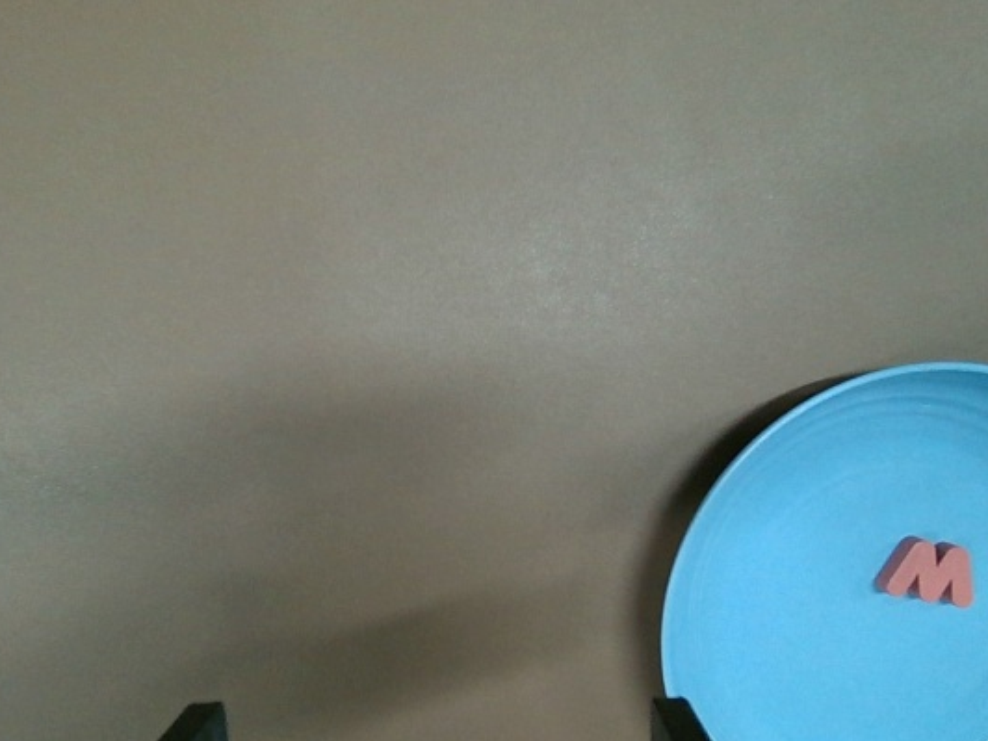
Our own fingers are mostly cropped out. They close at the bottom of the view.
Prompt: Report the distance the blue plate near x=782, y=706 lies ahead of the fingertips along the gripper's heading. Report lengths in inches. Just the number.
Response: 4.6

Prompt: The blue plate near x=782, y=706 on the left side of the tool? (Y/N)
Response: N

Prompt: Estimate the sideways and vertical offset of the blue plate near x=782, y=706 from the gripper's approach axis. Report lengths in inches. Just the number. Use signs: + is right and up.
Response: [5.1, -2.3]

